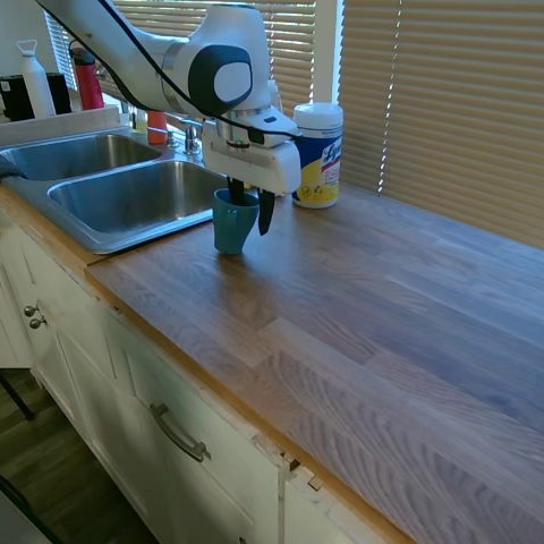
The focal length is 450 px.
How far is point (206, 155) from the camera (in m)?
0.769
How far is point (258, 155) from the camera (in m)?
0.680
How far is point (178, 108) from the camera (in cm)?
57.8
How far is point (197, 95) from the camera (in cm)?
54.4
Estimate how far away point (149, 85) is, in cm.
57.4
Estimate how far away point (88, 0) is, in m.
0.501
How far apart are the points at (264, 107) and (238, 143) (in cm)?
6.8
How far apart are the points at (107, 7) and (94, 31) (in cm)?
3.3
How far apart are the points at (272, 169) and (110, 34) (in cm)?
26.8
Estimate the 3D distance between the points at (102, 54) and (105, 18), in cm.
4.1
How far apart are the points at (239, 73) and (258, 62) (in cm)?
5.9
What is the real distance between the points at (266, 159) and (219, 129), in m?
0.085
